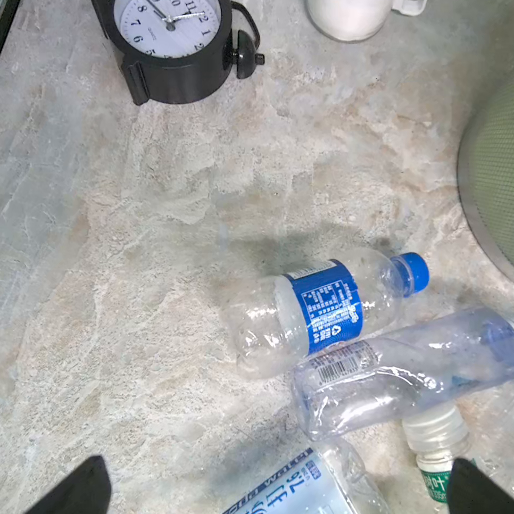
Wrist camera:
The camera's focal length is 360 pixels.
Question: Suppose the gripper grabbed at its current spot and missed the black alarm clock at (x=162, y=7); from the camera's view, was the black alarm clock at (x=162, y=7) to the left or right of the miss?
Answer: left

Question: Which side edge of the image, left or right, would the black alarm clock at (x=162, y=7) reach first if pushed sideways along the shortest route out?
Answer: left

